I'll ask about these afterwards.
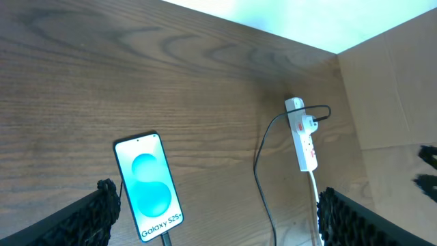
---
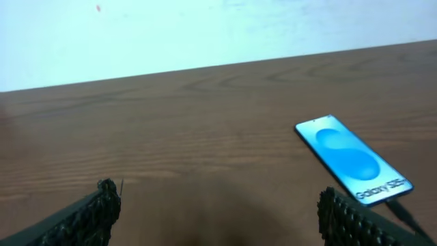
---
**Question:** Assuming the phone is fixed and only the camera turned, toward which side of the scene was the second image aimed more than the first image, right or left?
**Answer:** Left.

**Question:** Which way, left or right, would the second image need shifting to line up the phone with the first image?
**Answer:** Left.

